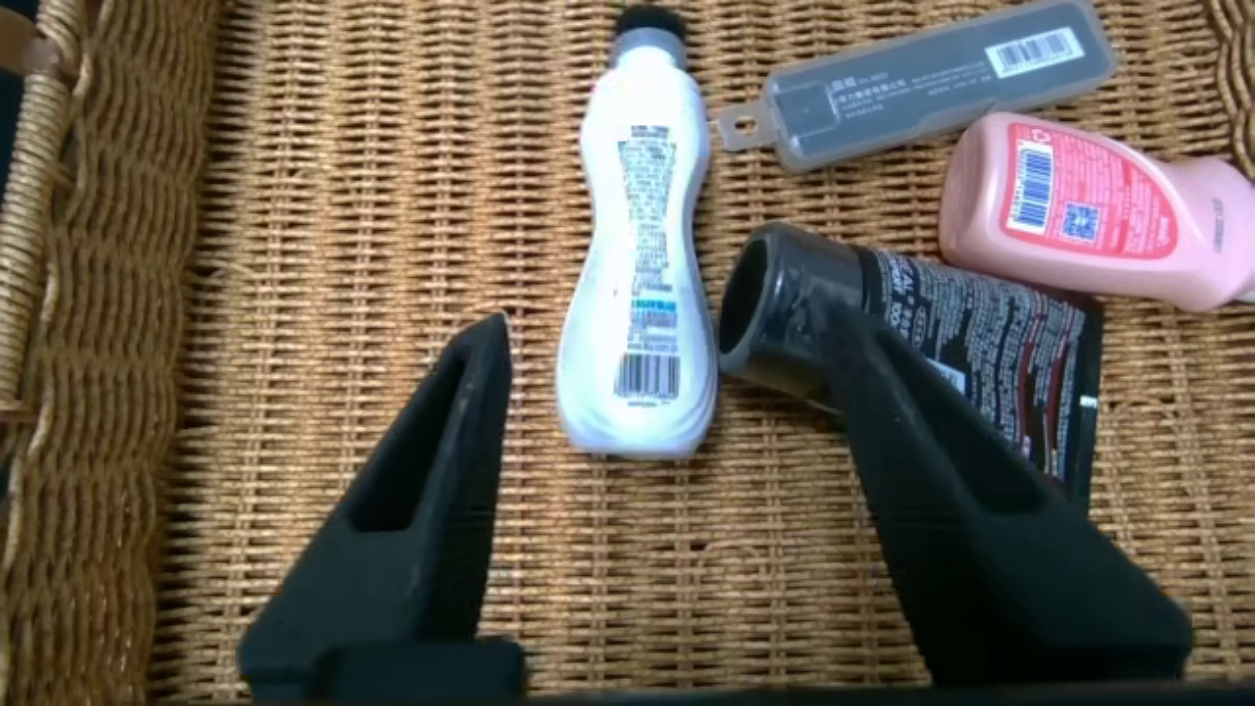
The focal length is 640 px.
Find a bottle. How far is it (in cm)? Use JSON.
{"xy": [1079, 216], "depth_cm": 19.7}
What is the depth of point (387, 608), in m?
0.07
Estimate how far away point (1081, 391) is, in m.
0.21
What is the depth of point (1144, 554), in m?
0.21
